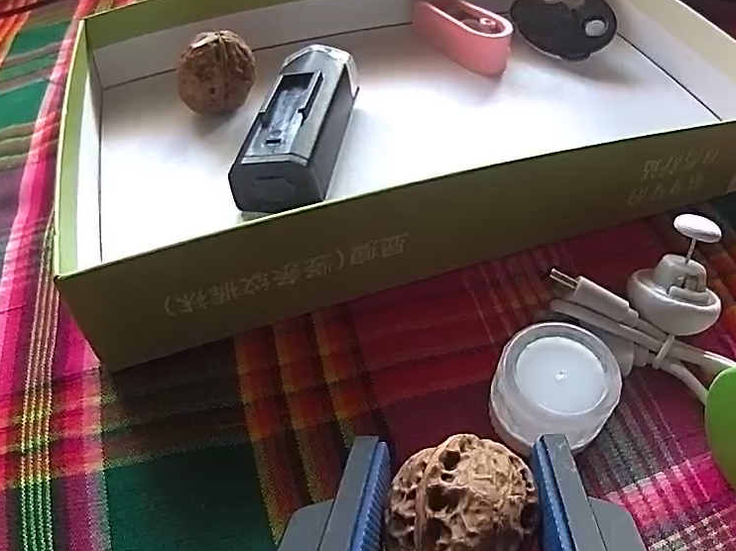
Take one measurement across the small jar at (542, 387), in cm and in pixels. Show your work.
Actual size ~ 2.9 cm
Endpoints: (490, 392), (621, 381)
Size in the image = sqrt((621 - 490)**2 + (392 - 381)**2) = 131 px
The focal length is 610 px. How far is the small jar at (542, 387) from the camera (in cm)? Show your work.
Distance = focal length * actual size / size in the image = 610 * 2.9 / 131 = 13.5 cm
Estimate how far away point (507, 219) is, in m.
0.158
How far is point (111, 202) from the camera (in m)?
0.170
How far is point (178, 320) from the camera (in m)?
0.132
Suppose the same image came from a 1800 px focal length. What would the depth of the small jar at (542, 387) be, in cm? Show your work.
Distance = focal length * actual size / size in the image = 1800 * 2.9 / 131 = 39.8 cm
